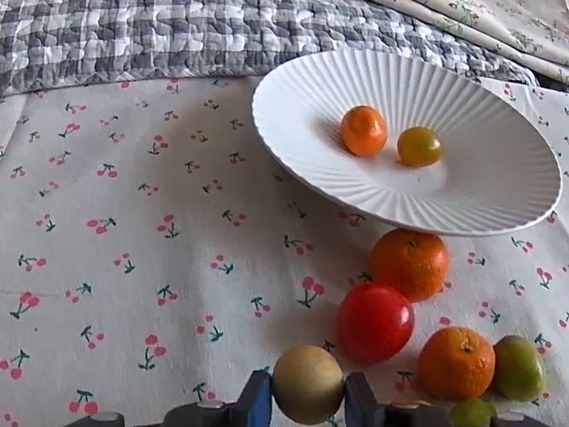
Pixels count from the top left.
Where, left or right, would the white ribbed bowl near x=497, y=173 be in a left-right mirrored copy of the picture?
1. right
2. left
2.
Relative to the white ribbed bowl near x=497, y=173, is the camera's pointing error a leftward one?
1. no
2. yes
2.
